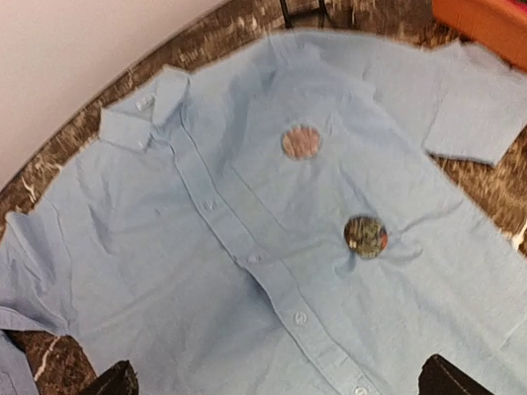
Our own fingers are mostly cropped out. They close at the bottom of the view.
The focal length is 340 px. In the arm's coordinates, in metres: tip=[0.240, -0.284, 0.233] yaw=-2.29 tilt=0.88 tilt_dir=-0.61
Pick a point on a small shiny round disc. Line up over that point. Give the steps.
Small shiny round disc: at (365, 233)
Going straight down, the gripper lands at: (309, 365)
Gap right in the image ≈ 0.059 m
Gap up in the image ≈ 0.124 m
Image right, in the arm's axes = (cos(yaw), sin(yaw)) = (cos(-2.29), sin(-2.29)) = (-0.659, -0.752)
Image up, in the arm's axes = (-sin(yaw), cos(yaw)) = (0.752, -0.659)
Move = gap right × image right + gap up × image up = 0.059 × (-0.659, -0.752) + 0.124 × (0.752, -0.659) = (0.054, -0.126) m
Target = tip + move = (0.240, -0.284) + (0.054, -0.126) = (0.294, -0.410) m
Length of the move = √(0.054² + (-0.126)²) = 0.137 m
Already lined up (within 0.02 m)? 0.137 ≥ 0.02, so no
